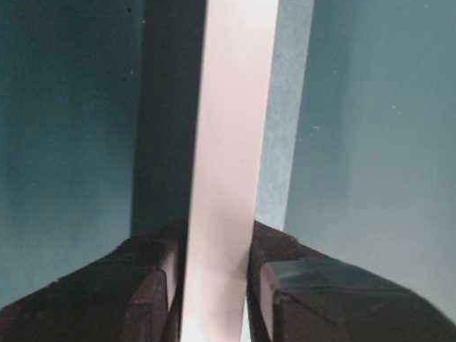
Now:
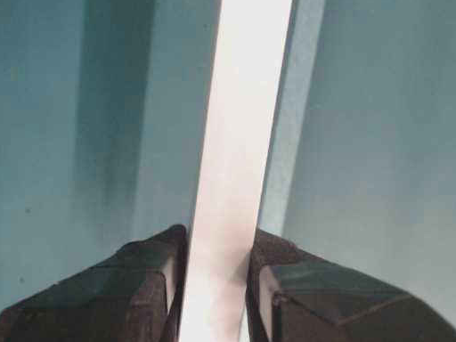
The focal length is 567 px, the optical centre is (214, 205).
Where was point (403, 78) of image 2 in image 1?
out of view
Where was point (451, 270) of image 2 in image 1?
out of view
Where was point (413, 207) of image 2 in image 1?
out of view
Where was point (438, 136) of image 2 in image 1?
out of view
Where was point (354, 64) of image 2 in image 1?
[379, 22]
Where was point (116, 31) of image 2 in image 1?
out of view
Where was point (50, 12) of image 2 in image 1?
out of view
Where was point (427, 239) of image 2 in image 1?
out of view
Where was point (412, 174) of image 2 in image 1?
out of view
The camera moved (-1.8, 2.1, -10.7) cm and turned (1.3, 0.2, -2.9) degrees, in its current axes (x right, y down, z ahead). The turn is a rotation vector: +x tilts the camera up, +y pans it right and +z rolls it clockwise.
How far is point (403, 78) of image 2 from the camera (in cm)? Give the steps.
Match in image 1: out of view, so can't triangulate
Depth by eye ≈ 27.3 cm
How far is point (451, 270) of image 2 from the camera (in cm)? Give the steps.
Match in image 1: out of view, so can't triangulate
Depth by eye ≈ 29.3 cm
